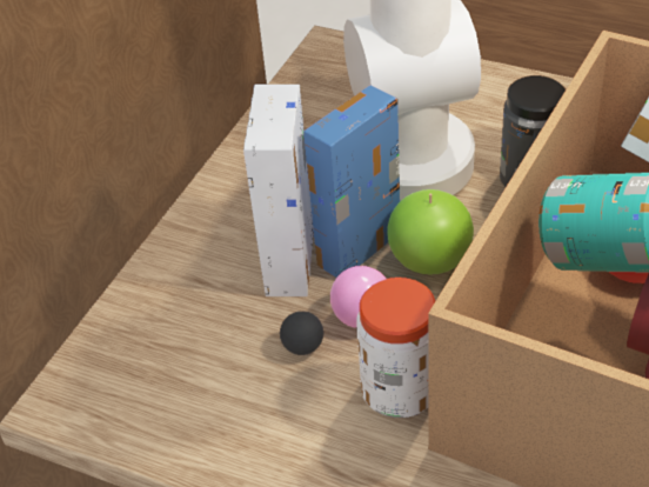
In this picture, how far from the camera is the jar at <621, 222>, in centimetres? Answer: 84
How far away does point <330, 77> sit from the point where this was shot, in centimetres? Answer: 129
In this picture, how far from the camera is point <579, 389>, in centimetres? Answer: 77
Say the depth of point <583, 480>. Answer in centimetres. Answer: 83
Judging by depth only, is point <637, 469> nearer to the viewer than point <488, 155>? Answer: Yes
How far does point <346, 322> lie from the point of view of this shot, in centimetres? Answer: 99
